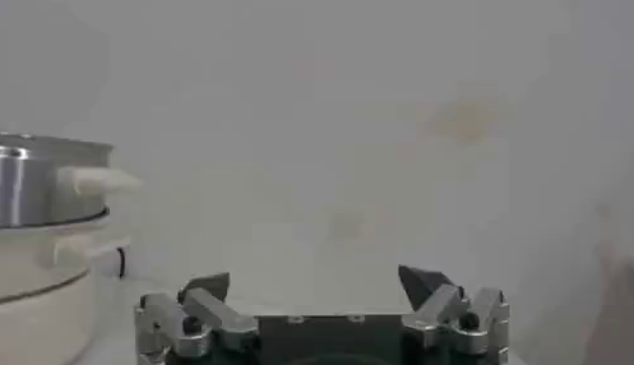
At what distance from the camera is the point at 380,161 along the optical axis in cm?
63.6

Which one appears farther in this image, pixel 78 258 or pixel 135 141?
pixel 135 141

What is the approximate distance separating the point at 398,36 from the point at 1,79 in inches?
26.85

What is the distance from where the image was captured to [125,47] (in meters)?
0.669

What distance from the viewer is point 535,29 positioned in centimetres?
60.4

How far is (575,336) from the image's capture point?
24.31 inches

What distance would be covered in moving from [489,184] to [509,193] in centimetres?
3.1

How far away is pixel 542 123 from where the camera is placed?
1.998 ft

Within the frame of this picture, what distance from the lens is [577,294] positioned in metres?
0.615

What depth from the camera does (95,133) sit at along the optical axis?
0.684 m

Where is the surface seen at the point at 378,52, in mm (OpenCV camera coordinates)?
(91, -194, 628)

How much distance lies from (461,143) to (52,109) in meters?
0.674

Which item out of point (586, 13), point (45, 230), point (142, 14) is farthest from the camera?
point (142, 14)

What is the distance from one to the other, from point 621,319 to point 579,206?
0.172 meters

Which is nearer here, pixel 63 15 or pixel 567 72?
pixel 567 72

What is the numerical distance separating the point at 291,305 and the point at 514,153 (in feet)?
1.333

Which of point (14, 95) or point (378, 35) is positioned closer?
point (378, 35)

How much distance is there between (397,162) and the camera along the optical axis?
63.4 centimetres

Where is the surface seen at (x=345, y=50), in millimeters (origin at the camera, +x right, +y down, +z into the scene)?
(42, -200, 633)

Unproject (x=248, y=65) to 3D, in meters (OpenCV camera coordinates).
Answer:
(-0.109, -0.183, 0.649)

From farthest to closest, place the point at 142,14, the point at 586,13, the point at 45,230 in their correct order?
the point at 142,14, the point at 586,13, the point at 45,230

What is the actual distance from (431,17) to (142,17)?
45.9 cm

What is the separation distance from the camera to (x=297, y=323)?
13.5cm
